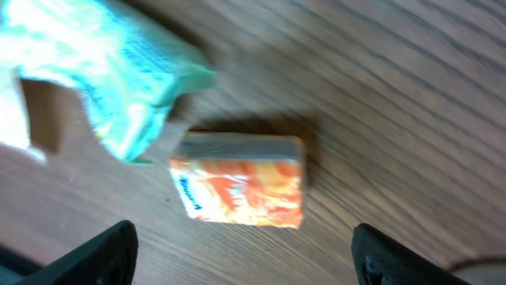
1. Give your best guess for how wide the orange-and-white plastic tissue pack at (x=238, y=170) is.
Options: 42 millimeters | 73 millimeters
73 millimeters
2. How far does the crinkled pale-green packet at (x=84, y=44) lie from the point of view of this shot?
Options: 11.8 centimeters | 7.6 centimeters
11.8 centimeters
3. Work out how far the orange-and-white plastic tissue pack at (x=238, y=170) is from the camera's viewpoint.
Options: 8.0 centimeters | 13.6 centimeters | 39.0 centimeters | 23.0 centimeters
13.6 centimeters
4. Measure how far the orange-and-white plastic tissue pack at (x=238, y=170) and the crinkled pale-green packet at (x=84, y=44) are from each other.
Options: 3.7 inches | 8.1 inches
3.7 inches
